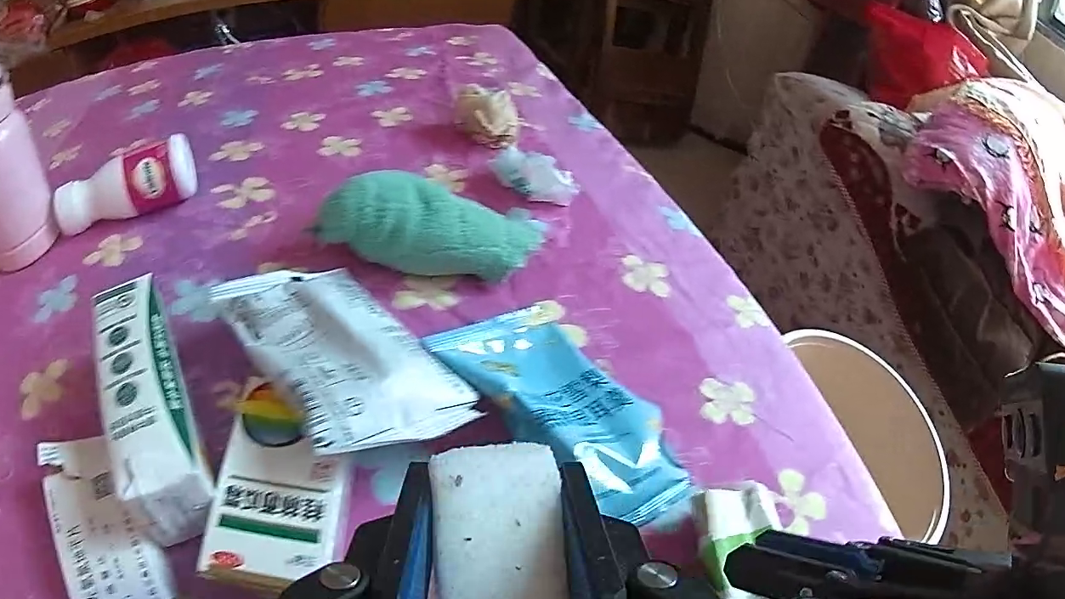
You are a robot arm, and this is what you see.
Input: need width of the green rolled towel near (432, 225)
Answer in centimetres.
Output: 5.6 cm
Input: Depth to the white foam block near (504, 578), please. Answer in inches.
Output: 3.8 in
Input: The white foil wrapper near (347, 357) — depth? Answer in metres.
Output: 0.213 m
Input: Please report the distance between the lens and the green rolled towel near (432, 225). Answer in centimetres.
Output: 28.6 cm
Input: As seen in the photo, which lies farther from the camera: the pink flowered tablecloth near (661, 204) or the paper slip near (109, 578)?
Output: the pink flowered tablecloth
